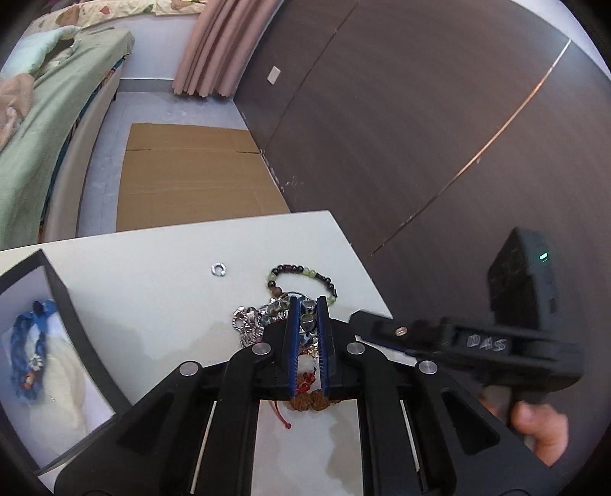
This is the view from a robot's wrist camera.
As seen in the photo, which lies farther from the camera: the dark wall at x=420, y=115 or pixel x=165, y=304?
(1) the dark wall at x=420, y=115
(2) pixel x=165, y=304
1
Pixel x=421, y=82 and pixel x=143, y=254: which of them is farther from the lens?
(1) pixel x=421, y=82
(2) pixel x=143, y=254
1
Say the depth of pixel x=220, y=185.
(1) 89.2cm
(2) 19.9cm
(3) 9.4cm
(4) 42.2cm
1
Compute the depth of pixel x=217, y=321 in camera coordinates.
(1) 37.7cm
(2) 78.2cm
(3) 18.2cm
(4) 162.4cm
3
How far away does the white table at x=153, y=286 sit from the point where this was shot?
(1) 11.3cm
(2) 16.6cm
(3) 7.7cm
2
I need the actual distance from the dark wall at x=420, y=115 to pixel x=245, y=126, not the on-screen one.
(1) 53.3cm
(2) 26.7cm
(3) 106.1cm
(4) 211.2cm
3
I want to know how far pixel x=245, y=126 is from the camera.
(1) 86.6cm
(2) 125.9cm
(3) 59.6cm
2
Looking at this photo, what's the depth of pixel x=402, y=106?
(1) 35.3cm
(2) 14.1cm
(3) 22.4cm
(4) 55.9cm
4
